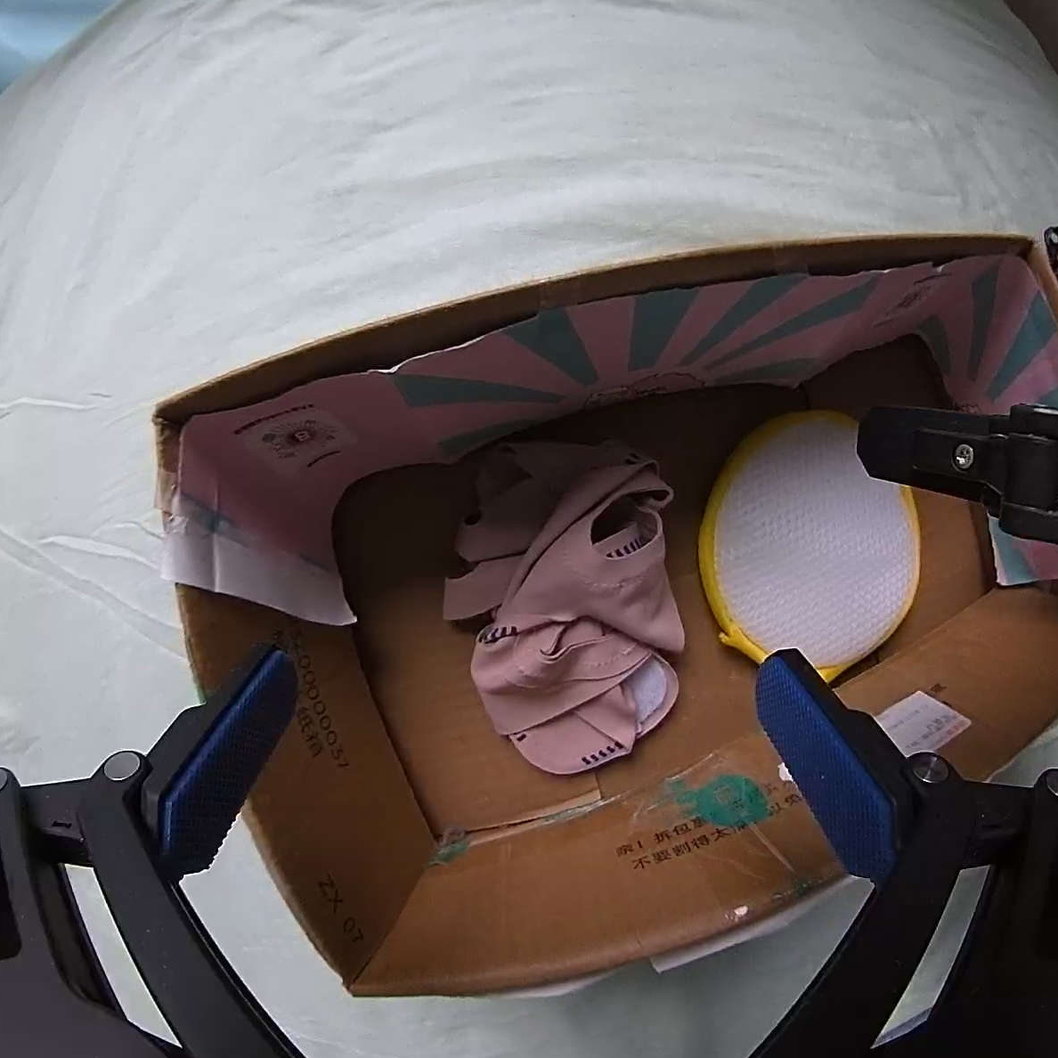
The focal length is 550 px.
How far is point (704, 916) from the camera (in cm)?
10.6
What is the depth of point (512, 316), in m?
0.13
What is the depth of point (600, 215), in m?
0.23
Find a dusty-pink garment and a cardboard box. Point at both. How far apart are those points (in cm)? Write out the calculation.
Dusty-pink garment: pixel (570, 671), depth ~ 18.2 cm
Cardboard box: pixel (436, 864), depth ~ 16.7 cm
Difference in the image plane ~ 8.9 cm
Depth difference = 18.2 - 16.7 = 1.5 cm
Total distance = sqrt(difference in the image plane**2 + depth difference**2) = sqrt(8.9**2 + 1.5**2) = 9.0 cm
